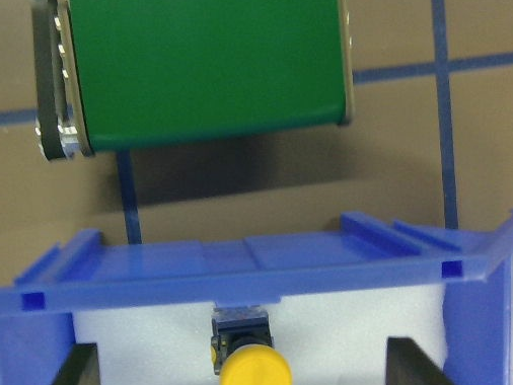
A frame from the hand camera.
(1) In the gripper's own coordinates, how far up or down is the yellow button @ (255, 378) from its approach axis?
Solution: Down 5.9 centimetres
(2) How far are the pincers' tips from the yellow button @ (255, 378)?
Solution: Approximately 10.7 centimetres
